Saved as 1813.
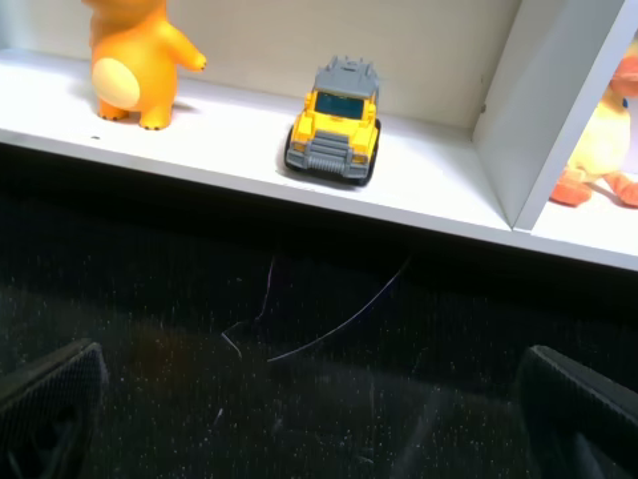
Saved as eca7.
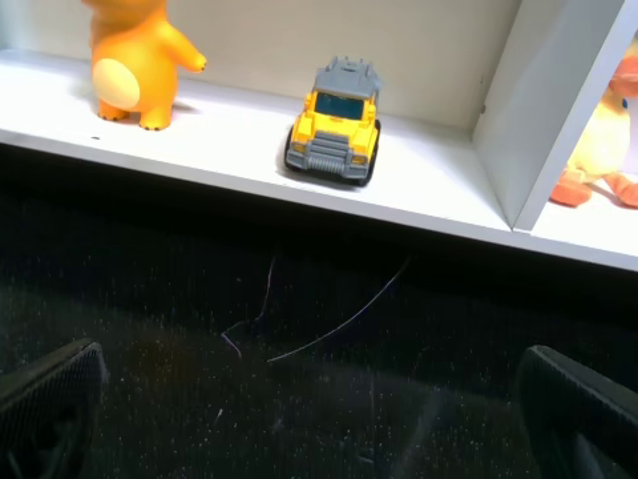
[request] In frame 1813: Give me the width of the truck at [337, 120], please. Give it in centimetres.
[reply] about 5.3 cm
